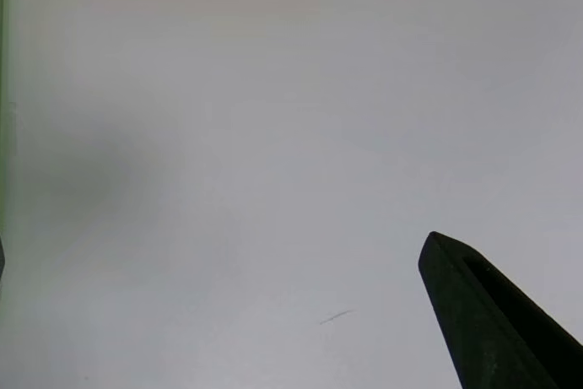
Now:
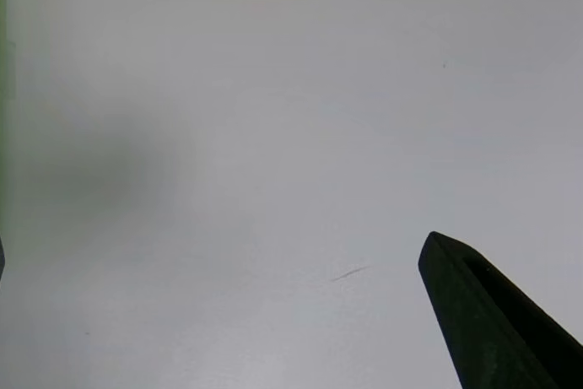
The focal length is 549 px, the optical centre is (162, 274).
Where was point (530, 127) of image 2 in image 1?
[517, 142]
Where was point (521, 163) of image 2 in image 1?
[509, 176]
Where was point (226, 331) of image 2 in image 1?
[222, 341]
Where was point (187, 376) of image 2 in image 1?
[184, 386]
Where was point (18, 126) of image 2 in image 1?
[17, 141]
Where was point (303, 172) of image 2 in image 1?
[296, 186]
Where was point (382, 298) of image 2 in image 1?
[374, 309]
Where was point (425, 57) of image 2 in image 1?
[416, 74]
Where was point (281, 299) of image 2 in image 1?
[275, 311]
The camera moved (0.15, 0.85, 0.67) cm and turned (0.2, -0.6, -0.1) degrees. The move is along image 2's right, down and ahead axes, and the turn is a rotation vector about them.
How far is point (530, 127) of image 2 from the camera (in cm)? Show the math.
Same point in image 1: (517, 142)
Lens distortion: small
With the camera's turn undone = (517, 142) rotated by (-0.2, 0.6, 0.1) degrees = (525, 144)
Shift in y = 144 - 127 = 17 px
Pixels from centre = 144 - 274 = -130 px
Depth = (focal length × move down - pixels from centre × move ahead) / shift = (549 × 0.85 - (-130) × 0.67) / 17 = (466.65 - (-87.1)) / 17 = 553.75 / 17 = 32.6 cm
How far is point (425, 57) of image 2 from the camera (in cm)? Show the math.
Same point in image 1: (416, 74)
Lens distortion: small
With the camera's turn undone = (416, 74) rotated by (-0.2, 0.6, 0.1) degrees = (423, 76)
Shift in y = 76 - 57 = 19 px
Pixels from centre = 76 - 274 = -198 px
Depth = (focal length × move down - pixels from centre × move ahead) / shift = (549 × 0.85 - (-198) × 0.67) / 19 = (466.65 - (-132.66)) / 19 = 599.31 / 19 = 31.5 cm
